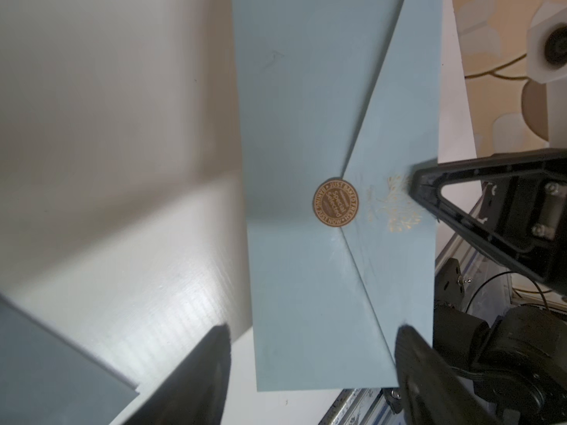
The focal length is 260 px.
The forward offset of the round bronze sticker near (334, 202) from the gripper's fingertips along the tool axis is 64 millimeters.
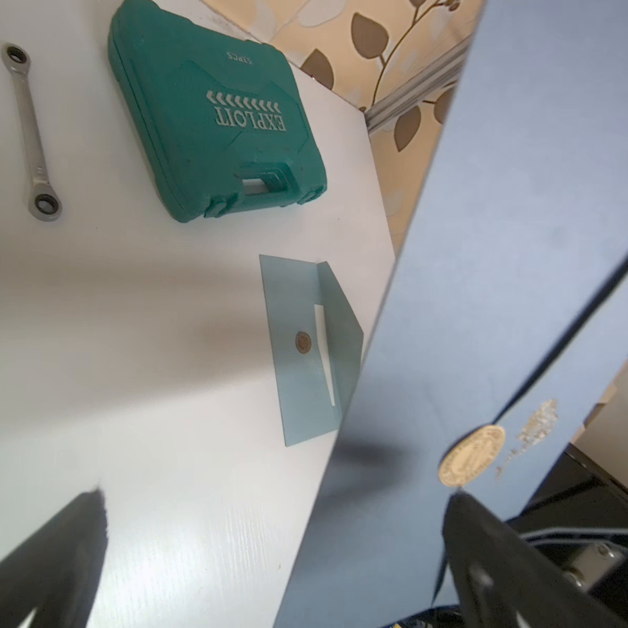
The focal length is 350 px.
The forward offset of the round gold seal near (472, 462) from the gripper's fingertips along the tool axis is 20 millimeters.
